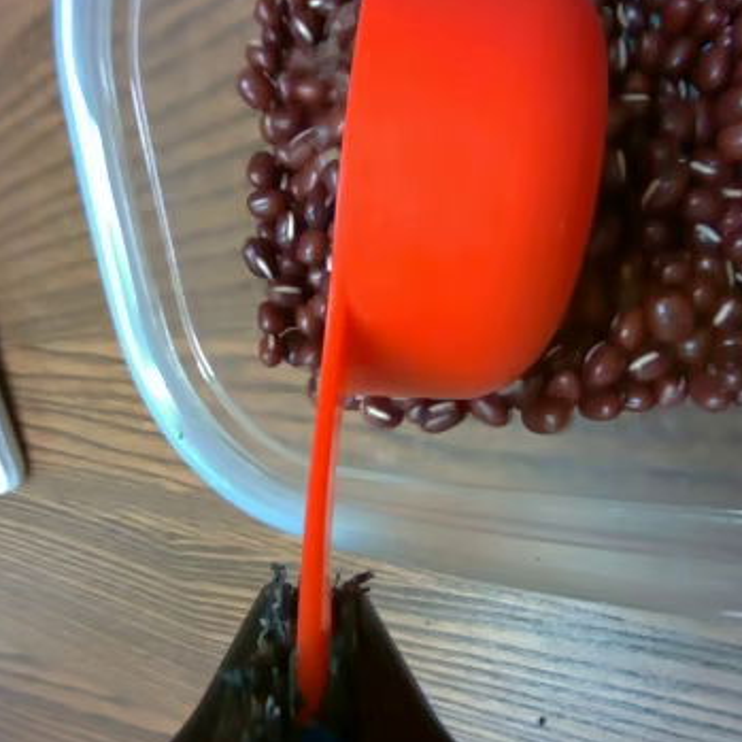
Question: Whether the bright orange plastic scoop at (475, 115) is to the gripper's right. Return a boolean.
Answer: True

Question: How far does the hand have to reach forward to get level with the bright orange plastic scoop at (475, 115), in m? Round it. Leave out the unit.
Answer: 0.02

